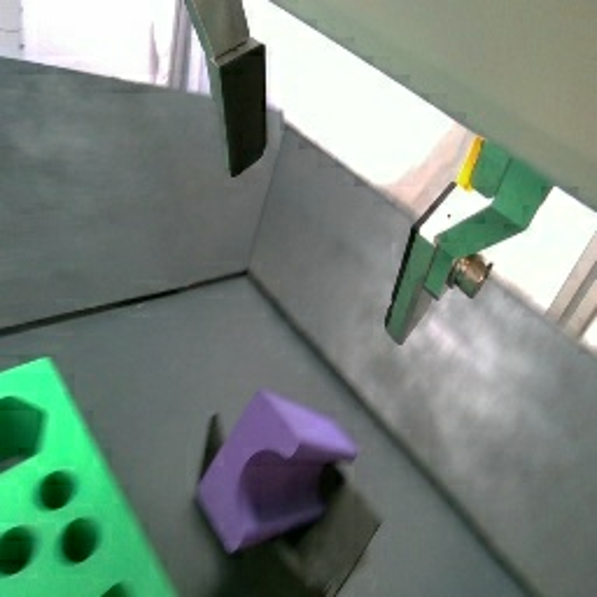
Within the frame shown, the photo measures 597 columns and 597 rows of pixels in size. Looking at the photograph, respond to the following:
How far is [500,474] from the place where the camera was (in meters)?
0.39

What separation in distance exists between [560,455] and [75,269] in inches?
21.25

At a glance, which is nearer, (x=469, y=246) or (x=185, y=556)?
(x=469, y=246)

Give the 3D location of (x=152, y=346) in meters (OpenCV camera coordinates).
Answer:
(-0.156, 0.038, 0.408)

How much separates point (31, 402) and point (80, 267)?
0.550 feet

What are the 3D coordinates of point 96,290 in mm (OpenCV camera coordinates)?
(-220, -9, 409)

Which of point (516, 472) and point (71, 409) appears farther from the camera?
point (516, 472)

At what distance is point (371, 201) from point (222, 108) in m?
0.45

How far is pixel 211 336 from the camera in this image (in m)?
0.45

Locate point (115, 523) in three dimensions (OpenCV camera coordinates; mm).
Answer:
(-111, 105, 227)

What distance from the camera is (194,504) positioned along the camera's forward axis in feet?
1.00

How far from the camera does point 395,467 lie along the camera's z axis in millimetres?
407

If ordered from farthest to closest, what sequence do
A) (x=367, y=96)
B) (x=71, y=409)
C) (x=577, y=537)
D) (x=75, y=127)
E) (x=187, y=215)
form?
(x=367, y=96) → (x=187, y=215) → (x=75, y=127) → (x=577, y=537) → (x=71, y=409)

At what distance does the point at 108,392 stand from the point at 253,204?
31.6 centimetres

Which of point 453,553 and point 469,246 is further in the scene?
point 453,553

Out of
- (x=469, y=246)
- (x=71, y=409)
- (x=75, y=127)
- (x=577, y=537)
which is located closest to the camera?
(x=469, y=246)

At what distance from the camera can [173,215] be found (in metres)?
0.48

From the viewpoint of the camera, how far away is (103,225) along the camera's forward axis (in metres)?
0.42

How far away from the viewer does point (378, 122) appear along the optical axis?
0.63m

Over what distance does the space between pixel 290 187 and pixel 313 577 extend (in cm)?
45.8

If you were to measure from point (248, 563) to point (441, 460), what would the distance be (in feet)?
0.80

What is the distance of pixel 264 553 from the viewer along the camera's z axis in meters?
0.25

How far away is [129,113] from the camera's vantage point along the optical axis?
452 millimetres
